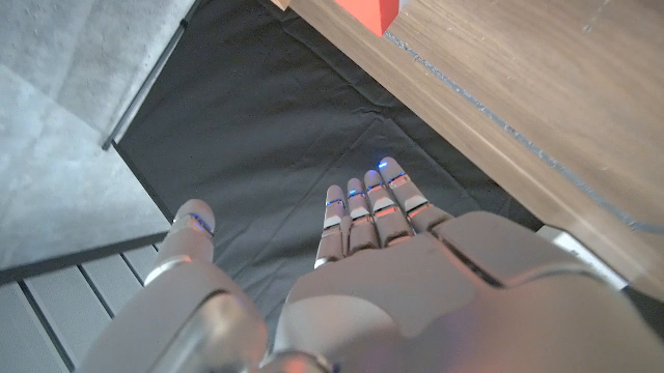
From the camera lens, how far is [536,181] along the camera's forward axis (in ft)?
1.30

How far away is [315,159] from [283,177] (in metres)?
0.12

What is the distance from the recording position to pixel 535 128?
28.5 centimetres

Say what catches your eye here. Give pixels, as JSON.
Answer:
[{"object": "red box", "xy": [370, 10]}]

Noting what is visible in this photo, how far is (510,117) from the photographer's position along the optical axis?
304 mm

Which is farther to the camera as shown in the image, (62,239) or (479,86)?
(62,239)

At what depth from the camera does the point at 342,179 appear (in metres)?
0.69

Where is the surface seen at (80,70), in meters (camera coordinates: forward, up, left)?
(0.784, 0.380, 0.837)

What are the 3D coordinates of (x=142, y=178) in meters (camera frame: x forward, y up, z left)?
(0.933, 0.052, 0.744)

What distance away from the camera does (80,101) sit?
2.774 feet

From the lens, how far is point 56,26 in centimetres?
68.0

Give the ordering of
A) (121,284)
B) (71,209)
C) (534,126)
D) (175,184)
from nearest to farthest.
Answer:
(534,126)
(175,184)
(71,209)
(121,284)

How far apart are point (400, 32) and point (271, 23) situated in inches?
21.92

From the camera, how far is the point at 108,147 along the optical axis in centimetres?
102.9

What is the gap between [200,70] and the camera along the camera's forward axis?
2.738 feet

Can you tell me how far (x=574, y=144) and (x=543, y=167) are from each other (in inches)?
4.14

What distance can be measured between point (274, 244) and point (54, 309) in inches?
51.70
